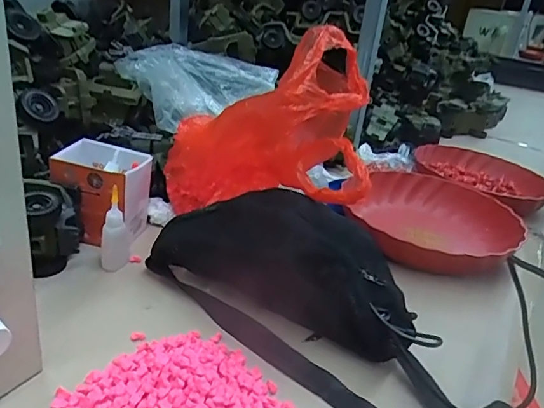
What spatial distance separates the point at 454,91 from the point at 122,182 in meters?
1.402

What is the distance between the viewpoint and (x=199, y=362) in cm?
36.8

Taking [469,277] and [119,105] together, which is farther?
[119,105]

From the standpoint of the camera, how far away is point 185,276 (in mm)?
509

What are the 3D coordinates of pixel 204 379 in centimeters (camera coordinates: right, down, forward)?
(-4.8, 12.6, 34.3)

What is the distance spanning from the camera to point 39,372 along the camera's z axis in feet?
1.243

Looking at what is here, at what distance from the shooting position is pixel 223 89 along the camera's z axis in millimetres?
666

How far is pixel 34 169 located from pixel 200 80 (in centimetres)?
24.2

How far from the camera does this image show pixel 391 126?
1052mm

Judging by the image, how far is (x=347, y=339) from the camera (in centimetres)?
43.3

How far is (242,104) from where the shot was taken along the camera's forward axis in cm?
48.1

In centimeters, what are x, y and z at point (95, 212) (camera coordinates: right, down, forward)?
(-19.7, 1.0, 53.2)

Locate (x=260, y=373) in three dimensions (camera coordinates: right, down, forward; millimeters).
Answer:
(-10, 145, 410)

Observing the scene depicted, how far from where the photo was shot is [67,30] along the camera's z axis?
64.8 cm

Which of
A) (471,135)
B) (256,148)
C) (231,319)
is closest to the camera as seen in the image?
(231,319)

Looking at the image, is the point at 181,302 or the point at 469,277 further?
the point at 469,277

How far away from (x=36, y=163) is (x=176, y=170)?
16.5 cm

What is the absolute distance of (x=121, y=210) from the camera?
51.1 cm

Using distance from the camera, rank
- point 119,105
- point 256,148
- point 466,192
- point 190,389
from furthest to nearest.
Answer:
point 466,192 → point 119,105 → point 256,148 → point 190,389

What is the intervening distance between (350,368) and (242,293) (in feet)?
0.433

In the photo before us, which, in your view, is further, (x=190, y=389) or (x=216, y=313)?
(x=216, y=313)

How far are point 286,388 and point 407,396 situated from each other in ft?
0.340

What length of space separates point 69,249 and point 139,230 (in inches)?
3.92
